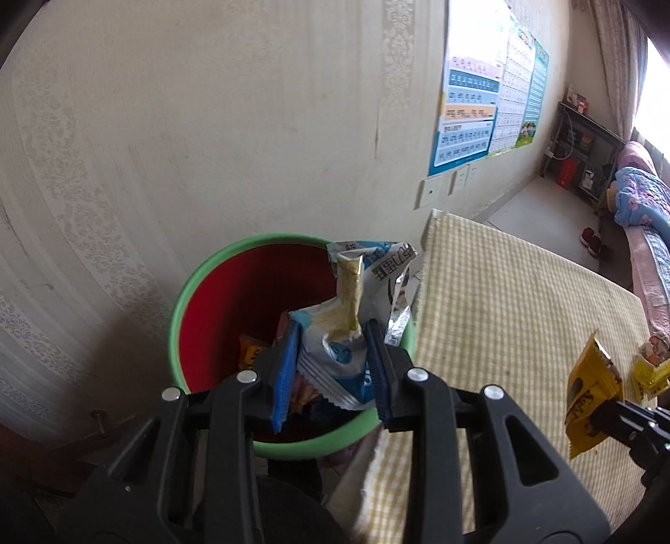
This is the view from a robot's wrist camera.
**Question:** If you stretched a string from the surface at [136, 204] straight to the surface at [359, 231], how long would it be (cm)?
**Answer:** 44.0

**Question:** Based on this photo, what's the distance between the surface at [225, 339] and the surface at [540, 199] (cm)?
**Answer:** 196.8

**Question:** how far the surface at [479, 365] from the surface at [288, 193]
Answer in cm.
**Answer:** 35.2

